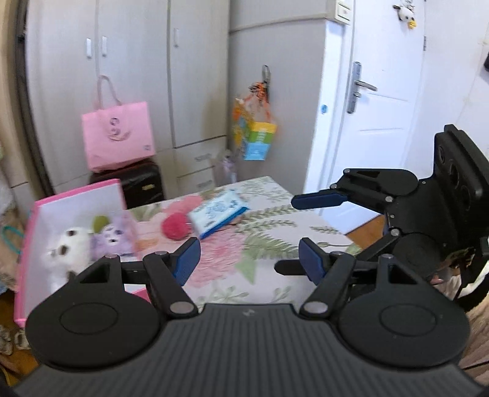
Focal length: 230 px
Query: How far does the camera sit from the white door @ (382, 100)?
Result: 918 mm or so.
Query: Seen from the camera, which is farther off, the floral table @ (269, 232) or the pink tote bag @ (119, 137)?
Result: The pink tote bag, by depth.
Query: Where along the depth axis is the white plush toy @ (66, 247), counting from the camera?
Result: Roughly 283 mm from the viewpoint.
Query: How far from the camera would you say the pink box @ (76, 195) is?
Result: I'd say 371 mm.
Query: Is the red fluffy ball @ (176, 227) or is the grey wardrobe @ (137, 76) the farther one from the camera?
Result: The grey wardrobe is further away.
